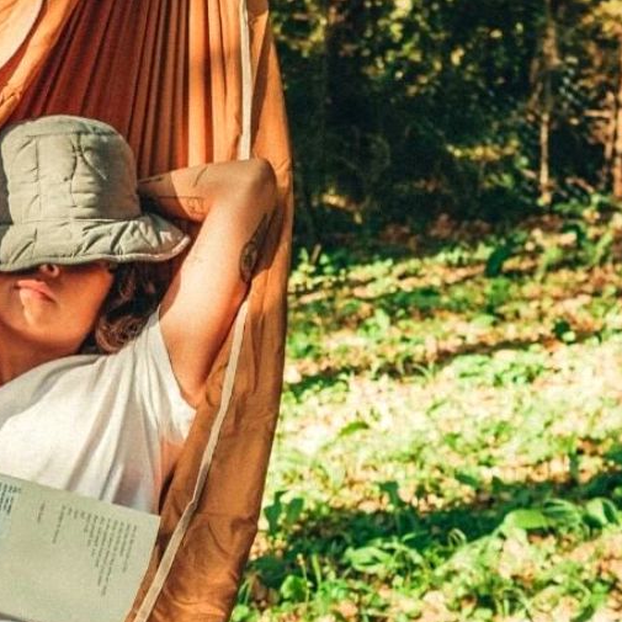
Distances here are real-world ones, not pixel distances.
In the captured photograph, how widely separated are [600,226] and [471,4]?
172cm

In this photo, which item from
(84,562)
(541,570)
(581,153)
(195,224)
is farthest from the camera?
(581,153)

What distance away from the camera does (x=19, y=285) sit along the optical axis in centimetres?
239

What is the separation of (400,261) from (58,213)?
447 centimetres

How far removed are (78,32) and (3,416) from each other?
74cm

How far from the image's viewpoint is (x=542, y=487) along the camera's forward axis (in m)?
3.80

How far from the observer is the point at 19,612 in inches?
82.4

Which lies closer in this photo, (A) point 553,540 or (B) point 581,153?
(A) point 553,540

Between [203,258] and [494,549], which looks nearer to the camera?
[203,258]

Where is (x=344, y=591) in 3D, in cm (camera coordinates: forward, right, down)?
(332, 7, 59)

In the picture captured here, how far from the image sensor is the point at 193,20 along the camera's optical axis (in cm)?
277

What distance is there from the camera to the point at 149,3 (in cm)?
277

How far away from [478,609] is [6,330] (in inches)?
50.4

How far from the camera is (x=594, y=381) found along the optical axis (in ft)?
15.1

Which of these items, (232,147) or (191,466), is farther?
(232,147)

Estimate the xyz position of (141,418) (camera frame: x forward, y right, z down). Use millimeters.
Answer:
(2318, -252, 159)

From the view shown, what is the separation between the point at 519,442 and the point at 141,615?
88.5 inches

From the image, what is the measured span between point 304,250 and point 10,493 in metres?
4.68

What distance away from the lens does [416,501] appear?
12.3 feet

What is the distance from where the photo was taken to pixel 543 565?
132 inches

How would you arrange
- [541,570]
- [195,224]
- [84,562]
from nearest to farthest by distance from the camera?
[84,562], [195,224], [541,570]

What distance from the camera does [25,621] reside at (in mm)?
2092

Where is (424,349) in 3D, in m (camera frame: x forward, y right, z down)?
(5.19, 0.37, 0.13)
